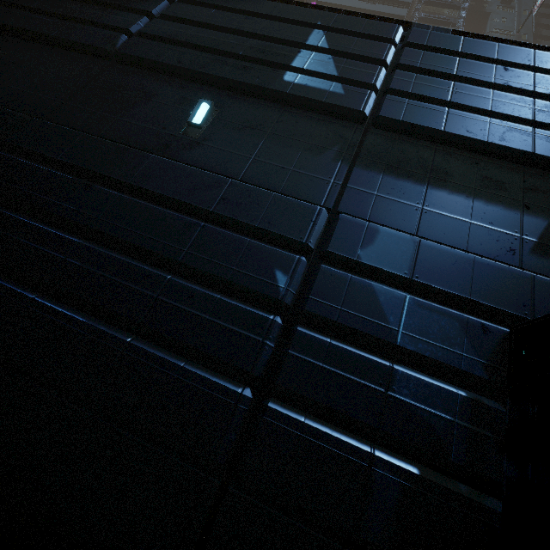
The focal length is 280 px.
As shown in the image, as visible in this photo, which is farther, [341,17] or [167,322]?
[341,17]

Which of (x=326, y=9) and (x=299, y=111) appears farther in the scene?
(x=326, y=9)

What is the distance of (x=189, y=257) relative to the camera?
3.84 metres

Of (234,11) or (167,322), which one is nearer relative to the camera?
(167,322)

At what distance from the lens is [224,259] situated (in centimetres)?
382

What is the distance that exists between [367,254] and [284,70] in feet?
15.7

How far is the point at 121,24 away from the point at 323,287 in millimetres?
8244

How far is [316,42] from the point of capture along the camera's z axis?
6.29m

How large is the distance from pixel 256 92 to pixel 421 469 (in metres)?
6.65

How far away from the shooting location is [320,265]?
377 centimetres

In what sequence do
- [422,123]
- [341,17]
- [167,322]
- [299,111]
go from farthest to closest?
[341,17], [299,111], [422,123], [167,322]

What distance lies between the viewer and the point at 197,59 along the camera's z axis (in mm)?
6008

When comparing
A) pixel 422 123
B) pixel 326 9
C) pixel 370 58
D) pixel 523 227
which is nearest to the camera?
pixel 523 227

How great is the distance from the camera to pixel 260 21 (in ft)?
22.1

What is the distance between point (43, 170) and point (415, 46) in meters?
8.05

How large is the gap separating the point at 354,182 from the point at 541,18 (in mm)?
54588

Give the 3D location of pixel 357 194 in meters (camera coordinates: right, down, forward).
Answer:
(1.37, -1.34, 4.59)

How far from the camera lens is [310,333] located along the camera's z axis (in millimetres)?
3361

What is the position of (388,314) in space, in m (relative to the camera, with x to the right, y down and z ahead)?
(1.42, 0.49, 3.46)

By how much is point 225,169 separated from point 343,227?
2350mm

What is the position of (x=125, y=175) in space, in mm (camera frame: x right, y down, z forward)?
(-2448, -1630, 4516)

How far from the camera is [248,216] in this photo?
414cm

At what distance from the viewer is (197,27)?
21.7 feet
